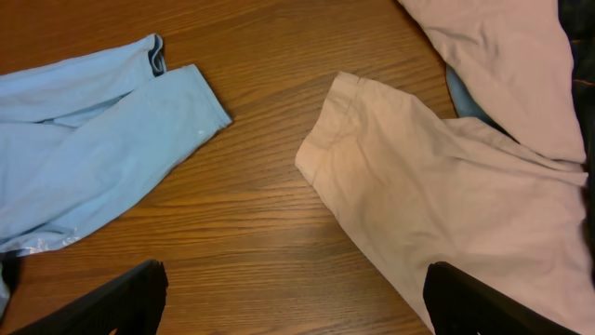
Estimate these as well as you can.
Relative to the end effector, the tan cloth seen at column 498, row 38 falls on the right.
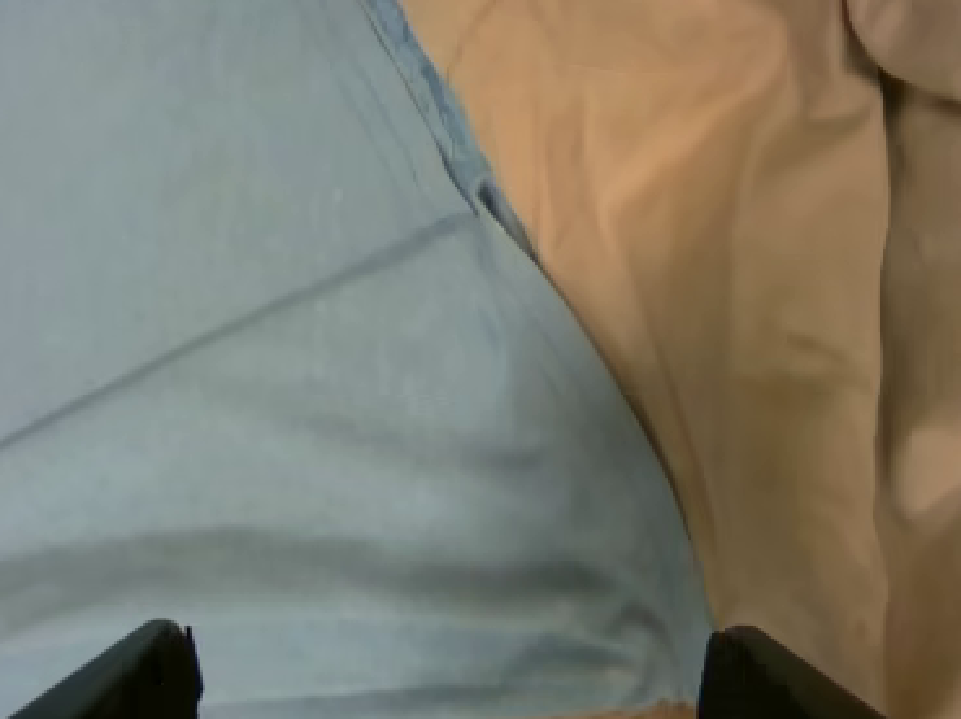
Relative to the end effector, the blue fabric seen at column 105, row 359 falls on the left.
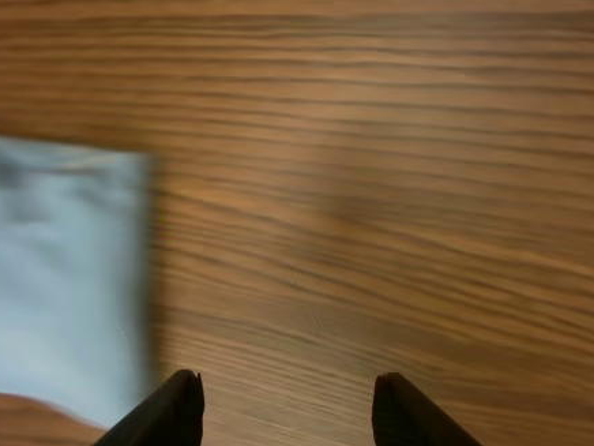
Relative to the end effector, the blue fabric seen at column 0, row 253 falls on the left.
